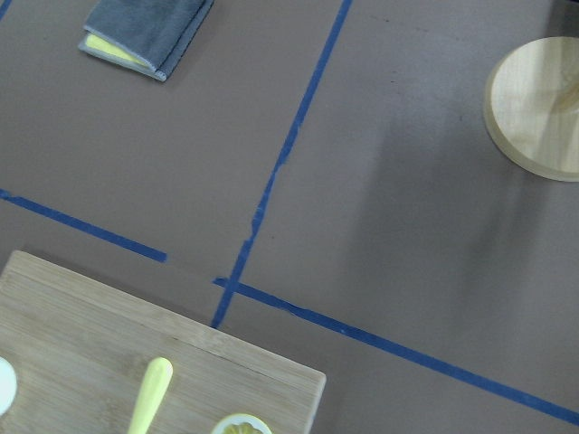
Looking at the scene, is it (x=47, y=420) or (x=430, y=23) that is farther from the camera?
(x=430, y=23)

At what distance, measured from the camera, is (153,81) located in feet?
1.523

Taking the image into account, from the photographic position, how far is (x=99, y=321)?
15.50 inches

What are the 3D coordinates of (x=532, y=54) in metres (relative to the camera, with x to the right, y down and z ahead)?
(0.243, -0.162, 0.418)

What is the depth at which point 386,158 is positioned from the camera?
16.34 inches

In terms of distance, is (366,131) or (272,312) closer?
(272,312)

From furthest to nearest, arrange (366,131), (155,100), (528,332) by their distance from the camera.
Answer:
(155,100) > (366,131) > (528,332)

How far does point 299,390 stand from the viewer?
0.360m

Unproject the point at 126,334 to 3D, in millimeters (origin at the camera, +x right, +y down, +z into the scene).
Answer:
(-152, 110, 387)

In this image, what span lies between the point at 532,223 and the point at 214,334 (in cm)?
30.8

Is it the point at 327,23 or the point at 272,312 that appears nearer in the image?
the point at 272,312

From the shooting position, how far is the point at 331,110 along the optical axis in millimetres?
433

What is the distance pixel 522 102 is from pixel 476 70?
57mm

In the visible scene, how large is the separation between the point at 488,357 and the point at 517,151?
192 mm

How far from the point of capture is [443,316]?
1.229 feet

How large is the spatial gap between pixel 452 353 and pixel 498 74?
0.898 feet

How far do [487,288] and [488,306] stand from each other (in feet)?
0.052

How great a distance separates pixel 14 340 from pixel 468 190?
45.6 cm

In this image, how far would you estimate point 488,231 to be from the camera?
389mm

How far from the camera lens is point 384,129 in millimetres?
423

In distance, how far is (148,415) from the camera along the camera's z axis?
0.361 m

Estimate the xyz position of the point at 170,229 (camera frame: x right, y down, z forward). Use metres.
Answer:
(-0.121, 0.014, 0.421)

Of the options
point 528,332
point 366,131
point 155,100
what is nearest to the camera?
point 528,332
